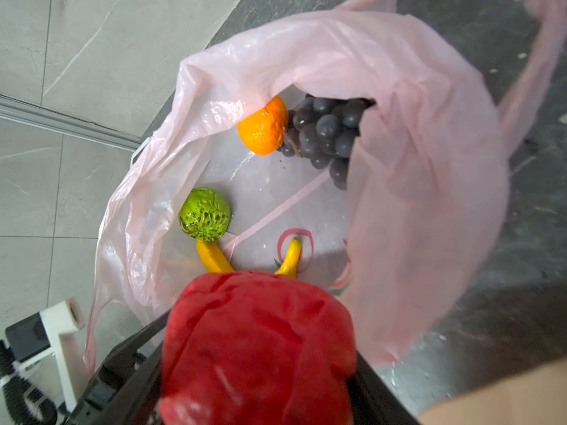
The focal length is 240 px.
range to the red apple @ (256,349)	0.06 meters.
the spot at (134,30) range from camera	0.41 meters.
the spot at (12,180) range from camera	0.48 meters.
depth to the spot at (123,203)	0.22 meters.
camera depth of the spot at (1,290)	0.44 meters.
